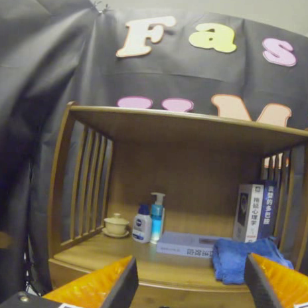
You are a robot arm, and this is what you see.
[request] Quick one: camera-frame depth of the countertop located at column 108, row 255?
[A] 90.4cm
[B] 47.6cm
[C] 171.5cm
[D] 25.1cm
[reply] [B]
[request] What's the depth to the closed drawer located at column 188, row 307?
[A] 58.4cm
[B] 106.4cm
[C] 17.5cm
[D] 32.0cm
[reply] [D]
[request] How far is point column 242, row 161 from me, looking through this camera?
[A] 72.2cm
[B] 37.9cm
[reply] [A]
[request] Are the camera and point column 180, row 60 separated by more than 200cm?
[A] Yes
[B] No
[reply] [B]
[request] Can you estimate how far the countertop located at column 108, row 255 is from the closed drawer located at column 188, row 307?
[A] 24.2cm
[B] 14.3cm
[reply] [A]
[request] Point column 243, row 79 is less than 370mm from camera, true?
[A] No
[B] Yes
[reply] [A]
